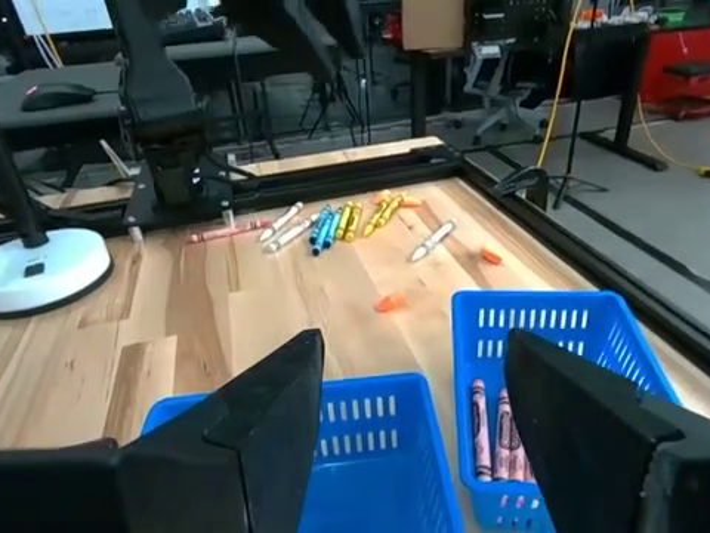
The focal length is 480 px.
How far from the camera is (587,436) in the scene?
0.071m

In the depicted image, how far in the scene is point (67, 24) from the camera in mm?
2600

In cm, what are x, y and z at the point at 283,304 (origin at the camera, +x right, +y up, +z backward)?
(-6.4, -3.4, -43.7)

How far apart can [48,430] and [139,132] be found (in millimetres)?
309

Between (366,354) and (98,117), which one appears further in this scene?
(98,117)

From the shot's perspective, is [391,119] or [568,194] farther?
[391,119]

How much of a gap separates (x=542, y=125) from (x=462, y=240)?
10.576 ft

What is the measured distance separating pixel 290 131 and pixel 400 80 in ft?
2.881

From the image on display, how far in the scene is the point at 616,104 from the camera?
352.6cm

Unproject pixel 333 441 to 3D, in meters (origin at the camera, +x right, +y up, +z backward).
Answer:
(-0.012, -0.103, -0.283)

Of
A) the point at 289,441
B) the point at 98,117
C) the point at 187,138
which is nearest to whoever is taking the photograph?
the point at 289,441

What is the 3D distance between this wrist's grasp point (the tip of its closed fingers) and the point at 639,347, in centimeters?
22.5

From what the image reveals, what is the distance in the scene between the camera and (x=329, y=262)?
0.490 metres

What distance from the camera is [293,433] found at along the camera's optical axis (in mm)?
78

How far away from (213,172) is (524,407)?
23.39 inches

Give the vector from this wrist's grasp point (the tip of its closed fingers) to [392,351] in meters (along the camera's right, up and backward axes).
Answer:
(0.014, -0.047, -0.263)

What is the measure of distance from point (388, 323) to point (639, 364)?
0.190 metres

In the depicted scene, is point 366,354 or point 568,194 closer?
point 366,354

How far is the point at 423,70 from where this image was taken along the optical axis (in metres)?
2.344

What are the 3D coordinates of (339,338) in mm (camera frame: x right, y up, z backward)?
(-12, -58, -390)

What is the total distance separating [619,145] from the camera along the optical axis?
2.905 meters

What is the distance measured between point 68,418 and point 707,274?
214.5cm

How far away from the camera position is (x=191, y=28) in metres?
0.926

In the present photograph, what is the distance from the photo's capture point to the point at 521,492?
0.214m

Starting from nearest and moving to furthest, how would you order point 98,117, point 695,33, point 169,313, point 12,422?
point 12,422
point 169,313
point 98,117
point 695,33

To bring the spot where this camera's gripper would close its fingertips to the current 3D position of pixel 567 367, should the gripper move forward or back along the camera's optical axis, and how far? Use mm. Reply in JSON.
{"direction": "back", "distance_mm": 27}

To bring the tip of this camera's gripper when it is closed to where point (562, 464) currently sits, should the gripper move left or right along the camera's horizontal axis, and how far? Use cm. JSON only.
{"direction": "right", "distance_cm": 1.9}
